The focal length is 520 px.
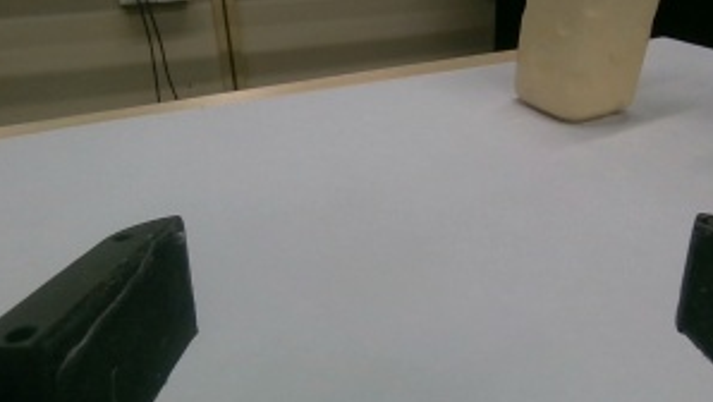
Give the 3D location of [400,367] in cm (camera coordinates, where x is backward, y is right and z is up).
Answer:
(-20.6, 1.8, -6.6)

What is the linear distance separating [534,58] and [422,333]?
0.288 m

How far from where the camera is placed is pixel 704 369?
199 millimetres

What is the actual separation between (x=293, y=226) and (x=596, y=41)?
0.265 metres

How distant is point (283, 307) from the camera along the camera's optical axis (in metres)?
0.237

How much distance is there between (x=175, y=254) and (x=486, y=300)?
0.178m

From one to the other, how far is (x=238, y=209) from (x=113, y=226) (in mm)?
69

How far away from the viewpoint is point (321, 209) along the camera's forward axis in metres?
0.309

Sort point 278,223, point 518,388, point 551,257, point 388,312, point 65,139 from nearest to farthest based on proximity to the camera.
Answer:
1. point 518,388
2. point 388,312
3. point 551,257
4. point 278,223
5. point 65,139

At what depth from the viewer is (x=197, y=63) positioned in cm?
151.0

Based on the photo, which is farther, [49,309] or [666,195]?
[666,195]

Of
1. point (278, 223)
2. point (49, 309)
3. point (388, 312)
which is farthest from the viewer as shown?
point (278, 223)

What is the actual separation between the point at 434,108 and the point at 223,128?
17.8 cm

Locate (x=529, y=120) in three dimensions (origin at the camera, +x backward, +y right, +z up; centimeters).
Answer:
(-42.2, 14.4, 6.6)

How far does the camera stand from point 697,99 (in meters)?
0.460

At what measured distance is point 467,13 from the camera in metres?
1.798

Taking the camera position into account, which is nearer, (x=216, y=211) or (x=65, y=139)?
(x=216, y=211)

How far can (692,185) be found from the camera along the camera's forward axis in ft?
1.068

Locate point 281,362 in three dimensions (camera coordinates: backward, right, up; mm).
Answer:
(-210, -30, -65)

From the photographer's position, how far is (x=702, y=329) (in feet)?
0.285

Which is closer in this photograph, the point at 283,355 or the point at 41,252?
the point at 283,355

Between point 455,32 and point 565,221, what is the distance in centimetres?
165.3

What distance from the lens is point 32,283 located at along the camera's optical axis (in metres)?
0.258
